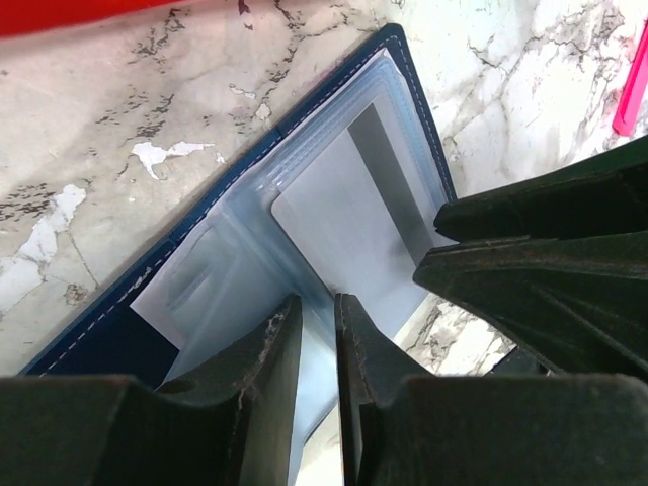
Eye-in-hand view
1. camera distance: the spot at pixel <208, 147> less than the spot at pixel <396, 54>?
Yes.
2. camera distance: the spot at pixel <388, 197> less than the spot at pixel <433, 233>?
Yes.
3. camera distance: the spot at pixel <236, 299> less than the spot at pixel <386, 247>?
Yes.
